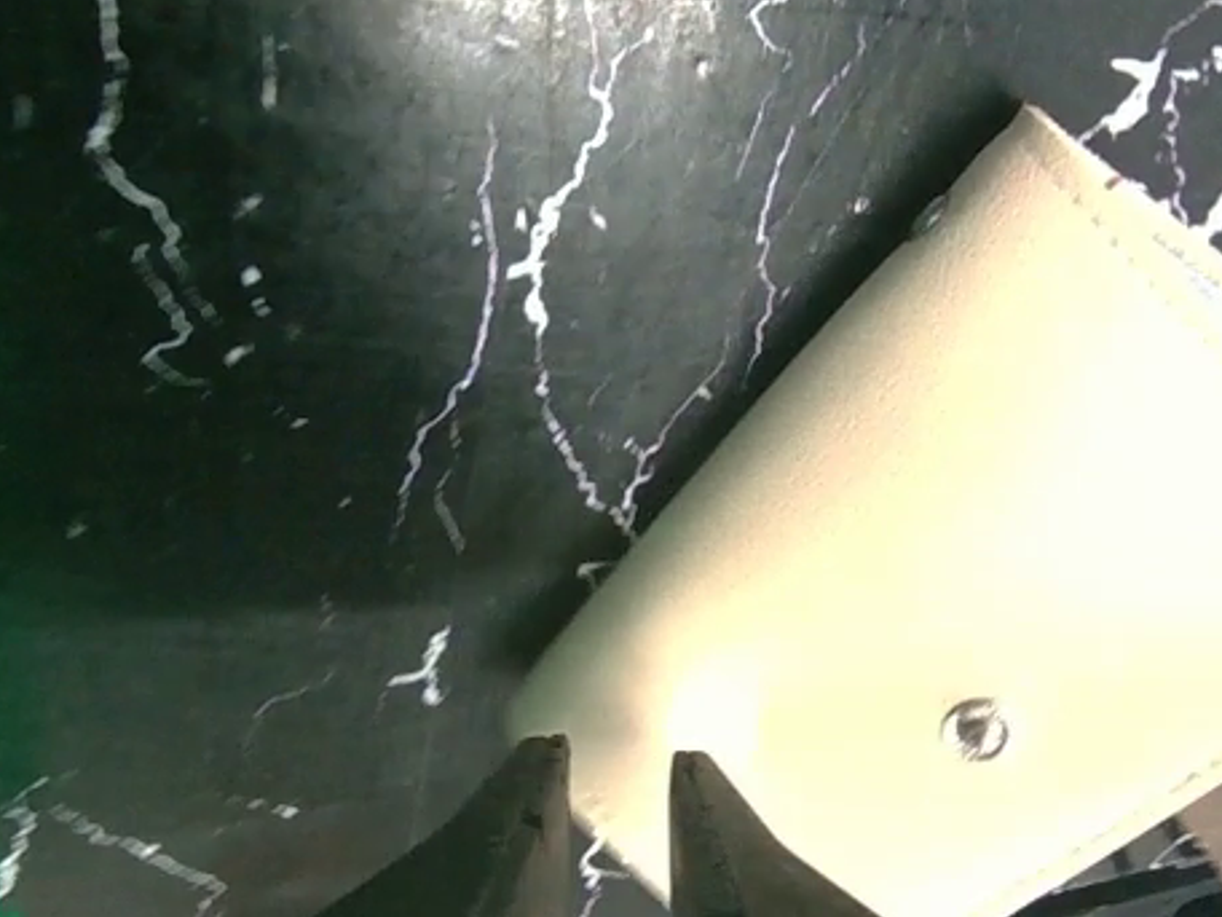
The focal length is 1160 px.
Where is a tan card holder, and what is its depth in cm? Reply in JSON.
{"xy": [1033, 569], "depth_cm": 14.0}
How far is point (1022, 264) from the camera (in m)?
0.129
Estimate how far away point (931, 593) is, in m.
0.144
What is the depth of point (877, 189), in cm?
13.7
